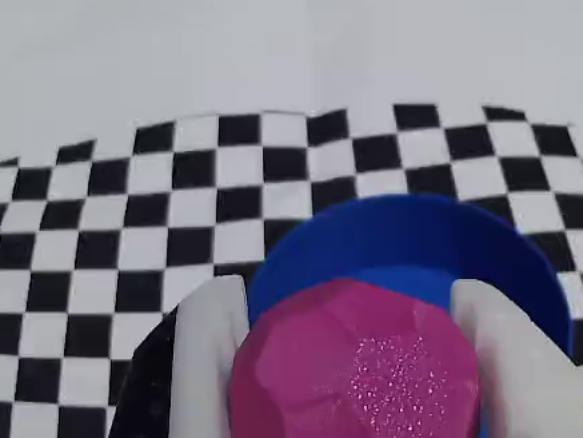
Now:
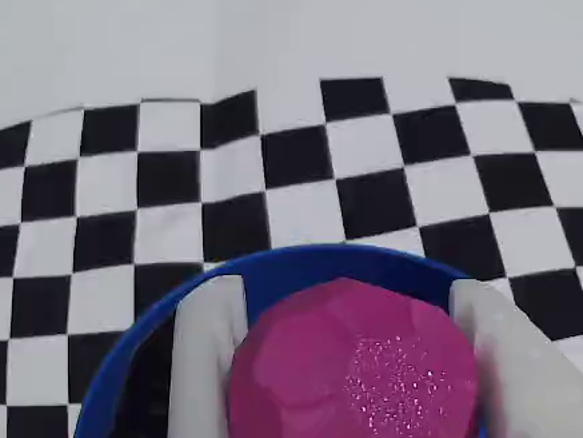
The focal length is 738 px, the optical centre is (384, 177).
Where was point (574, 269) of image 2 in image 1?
[564, 233]
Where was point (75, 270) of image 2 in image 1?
[217, 223]
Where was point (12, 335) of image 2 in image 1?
[168, 266]
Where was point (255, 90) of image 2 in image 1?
[346, 109]
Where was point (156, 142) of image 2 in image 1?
[275, 140]
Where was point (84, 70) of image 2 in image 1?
[215, 87]
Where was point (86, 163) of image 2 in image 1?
[222, 151]
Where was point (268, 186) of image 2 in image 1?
[358, 172]
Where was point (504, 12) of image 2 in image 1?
[524, 60]
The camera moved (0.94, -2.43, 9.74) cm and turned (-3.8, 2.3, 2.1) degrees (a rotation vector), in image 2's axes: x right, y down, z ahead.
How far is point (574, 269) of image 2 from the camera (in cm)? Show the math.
In image 1: (564, 233)
Lens distortion: too large to triangulate
Depth ≈ 19.4 cm
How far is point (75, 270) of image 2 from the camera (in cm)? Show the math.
In image 1: (217, 223)
Lens distortion: too large to triangulate
Depth ≈ 19.0 cm
